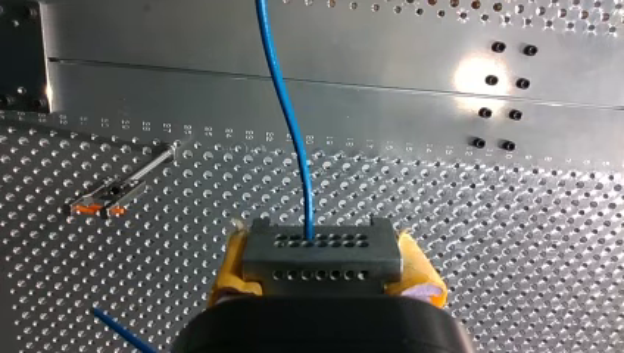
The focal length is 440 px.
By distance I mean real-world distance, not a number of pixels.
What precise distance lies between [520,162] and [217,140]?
0.304m

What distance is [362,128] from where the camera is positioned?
43.6 cm

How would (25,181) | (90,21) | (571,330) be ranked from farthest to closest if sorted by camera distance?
(571,330) → (25,181) → (90,21)

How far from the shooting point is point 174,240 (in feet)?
1.545

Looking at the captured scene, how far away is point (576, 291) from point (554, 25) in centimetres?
28.7

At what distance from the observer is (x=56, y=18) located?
40.2cm

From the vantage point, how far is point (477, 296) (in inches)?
19.53

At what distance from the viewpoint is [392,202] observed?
0.460 metres

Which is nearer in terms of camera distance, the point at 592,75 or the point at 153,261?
the point at 592,75

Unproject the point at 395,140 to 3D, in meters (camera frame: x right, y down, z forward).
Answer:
(0.081, -0.048, 0.440)

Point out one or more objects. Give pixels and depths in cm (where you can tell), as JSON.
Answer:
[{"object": "blue cable", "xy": [284, 111]}, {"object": "perforated worktop", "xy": [515, 221], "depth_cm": 46.8}, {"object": "grey connector", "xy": [321, 258]}, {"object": "thin post", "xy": [156, 163], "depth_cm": 40.2}]

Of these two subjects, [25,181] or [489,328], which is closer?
[25,181]

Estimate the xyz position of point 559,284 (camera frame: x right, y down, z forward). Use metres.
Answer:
(0.272, 0.106, 0.492)

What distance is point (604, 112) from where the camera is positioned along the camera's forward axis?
0.432m

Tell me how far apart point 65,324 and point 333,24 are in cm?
43.5

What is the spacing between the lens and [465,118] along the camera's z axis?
433mm

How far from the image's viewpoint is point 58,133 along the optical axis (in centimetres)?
43.5

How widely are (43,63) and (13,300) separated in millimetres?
266
